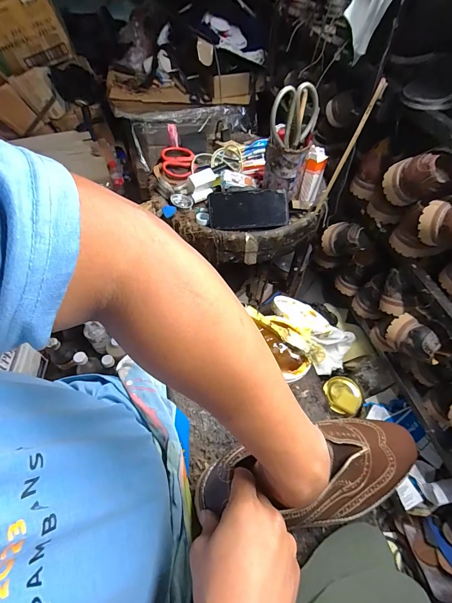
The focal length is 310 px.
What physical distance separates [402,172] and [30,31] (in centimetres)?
131.3

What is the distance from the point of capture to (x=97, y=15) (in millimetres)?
1503

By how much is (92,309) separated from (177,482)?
0.278 metres

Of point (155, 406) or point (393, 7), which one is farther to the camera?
point (393, 7)

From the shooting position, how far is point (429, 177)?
0.532 meters

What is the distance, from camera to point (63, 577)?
0.175 metres

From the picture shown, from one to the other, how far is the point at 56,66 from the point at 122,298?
1485 millimetres

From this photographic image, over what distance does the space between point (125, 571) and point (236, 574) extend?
0.082 m

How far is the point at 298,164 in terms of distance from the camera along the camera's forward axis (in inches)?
23.40

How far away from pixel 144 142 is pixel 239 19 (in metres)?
0.529

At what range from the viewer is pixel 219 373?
198 millimetres

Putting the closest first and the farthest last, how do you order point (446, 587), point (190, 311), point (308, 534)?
1. point (190, 311)
2. point (308, 534)
3. point (446, 587)

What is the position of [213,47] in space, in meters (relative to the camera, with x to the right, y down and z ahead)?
(-0.042, -0.838, 1.042)

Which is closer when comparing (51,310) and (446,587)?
(51,310)

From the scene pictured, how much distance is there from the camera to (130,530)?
0.764ft

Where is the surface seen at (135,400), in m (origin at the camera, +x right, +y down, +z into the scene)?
(-0.124, 0.137, 0.419)

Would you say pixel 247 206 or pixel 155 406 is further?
pixel 247 206

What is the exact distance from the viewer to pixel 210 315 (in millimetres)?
192

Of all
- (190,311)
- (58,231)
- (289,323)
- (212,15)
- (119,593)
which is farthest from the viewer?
(212,15)

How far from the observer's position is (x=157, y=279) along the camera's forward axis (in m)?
0.179

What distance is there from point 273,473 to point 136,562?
127 millimetres

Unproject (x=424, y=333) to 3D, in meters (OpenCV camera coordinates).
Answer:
(0.399, 0.065, 0.608)

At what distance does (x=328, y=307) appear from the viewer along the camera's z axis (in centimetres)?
94.7
